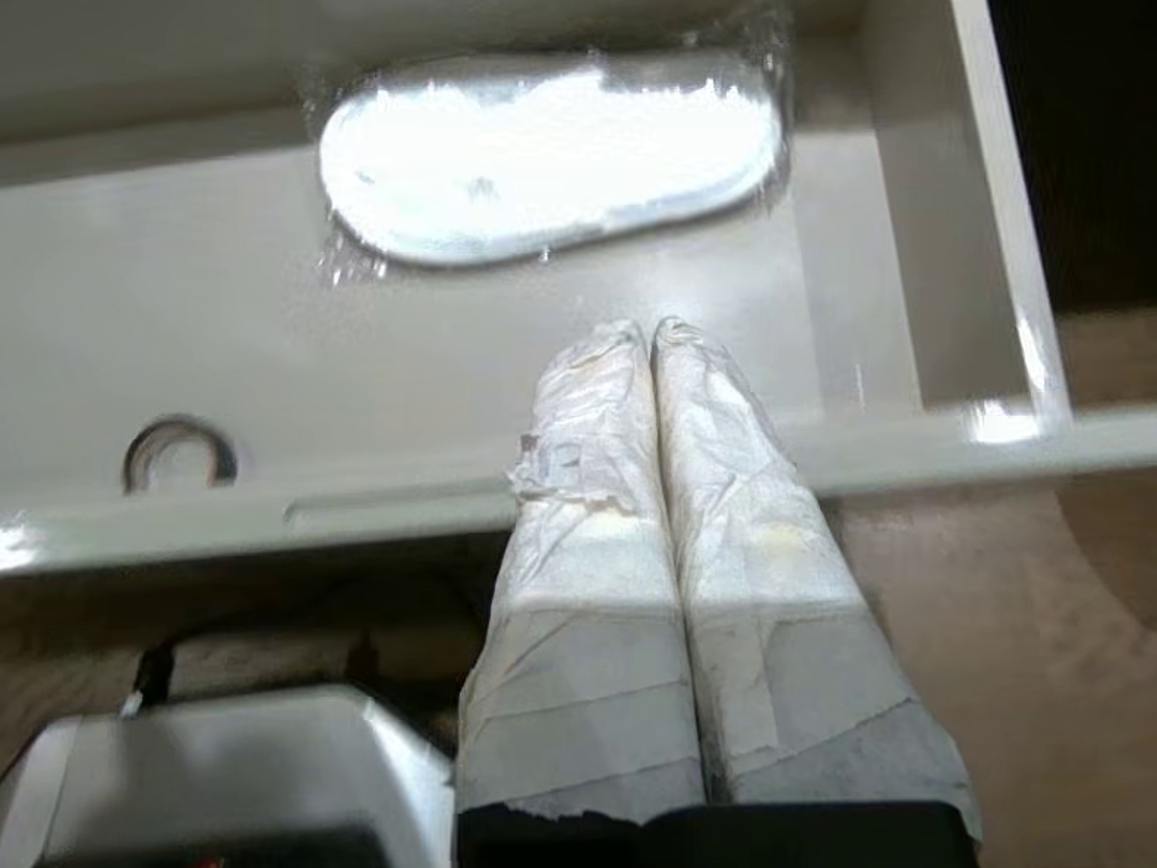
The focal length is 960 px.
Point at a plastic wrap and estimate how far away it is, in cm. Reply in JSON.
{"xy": [500, 152], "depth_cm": 56.1}
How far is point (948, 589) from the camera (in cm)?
89.8
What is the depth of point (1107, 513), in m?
0.91
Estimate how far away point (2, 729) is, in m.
0.94
